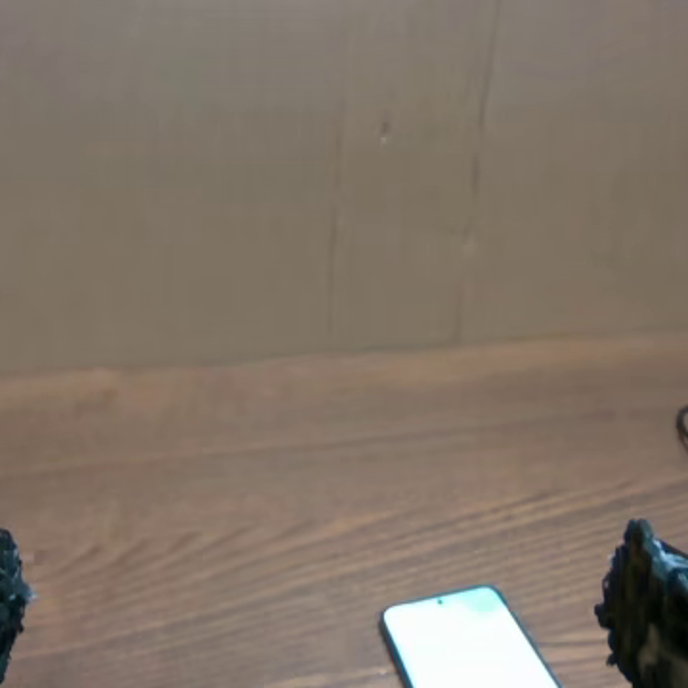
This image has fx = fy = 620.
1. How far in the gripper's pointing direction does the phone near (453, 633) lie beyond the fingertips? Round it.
About 0.17 metres.
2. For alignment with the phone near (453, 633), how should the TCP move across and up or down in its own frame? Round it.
Shift 0.07 metres to the right and 0.22 metres down.
